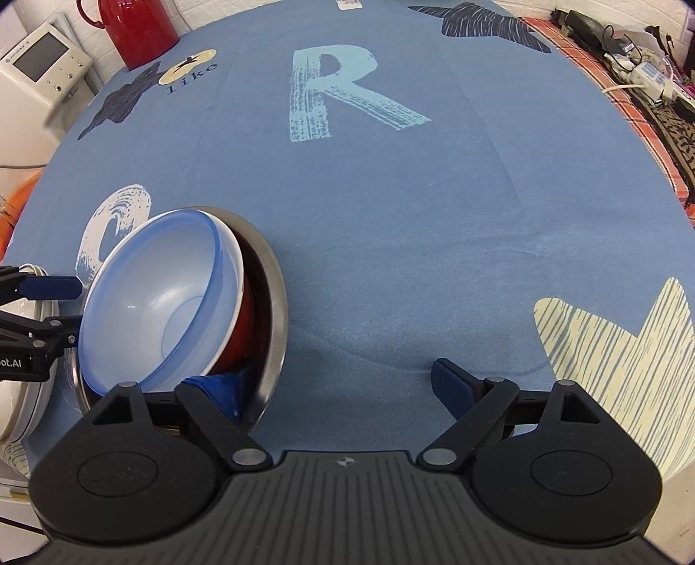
Which of point <155, 182> and point <597, 252> is at the front, depth-wise? Tell me briefly.
Pretty sure it's point <597, 252>.
What is the direct line distance between point <568, 59> and point <155, 182>? I need it in cm. Tell me briefly.
My estimate is 52 centimeters.
nearer the camera? point <363, 435> or point <128, 434>
Tell me briefly.
Point <128, 434> is the nearer one.
